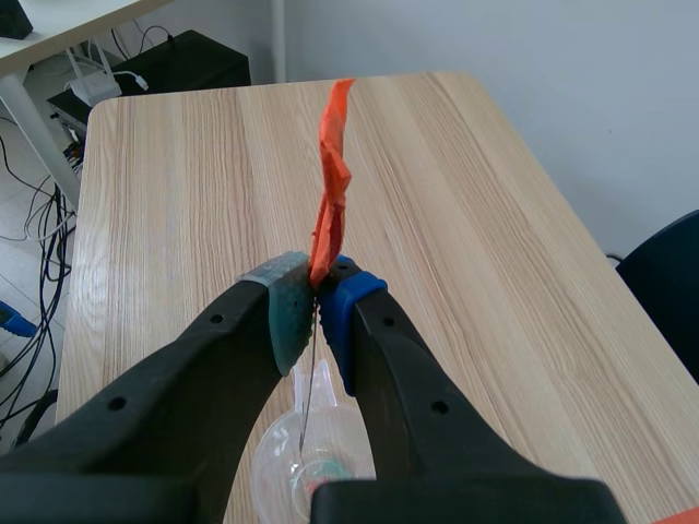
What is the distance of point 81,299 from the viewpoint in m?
0.430

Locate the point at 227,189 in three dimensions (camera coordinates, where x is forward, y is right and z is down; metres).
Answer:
(0.528, -0.159, -0.087)

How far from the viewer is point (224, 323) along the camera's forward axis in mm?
86

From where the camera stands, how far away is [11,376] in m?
1.049

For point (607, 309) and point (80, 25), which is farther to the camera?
point (80, 25)

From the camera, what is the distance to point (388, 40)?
100.2 centimetres

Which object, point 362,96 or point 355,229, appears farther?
point 362,96

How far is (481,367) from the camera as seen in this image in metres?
0.423

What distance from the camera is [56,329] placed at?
1118 millimetres

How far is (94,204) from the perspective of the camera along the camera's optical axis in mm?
500

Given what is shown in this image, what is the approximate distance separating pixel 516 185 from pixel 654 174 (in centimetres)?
42.4

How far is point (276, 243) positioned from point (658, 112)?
70.8 cm

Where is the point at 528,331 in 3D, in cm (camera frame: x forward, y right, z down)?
(44.9, 18.1, 7.6)

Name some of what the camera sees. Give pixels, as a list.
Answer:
- orange-red strip [333, 186]

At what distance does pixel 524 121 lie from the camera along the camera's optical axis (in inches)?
35.75

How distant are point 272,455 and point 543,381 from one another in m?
0.272

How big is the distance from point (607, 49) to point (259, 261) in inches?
27.64

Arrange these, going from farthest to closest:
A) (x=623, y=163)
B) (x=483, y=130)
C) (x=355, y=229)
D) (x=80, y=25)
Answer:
(x=623, y=163) > (x=80, y=25) > (x=483, y=130) > (x=355, y=229)
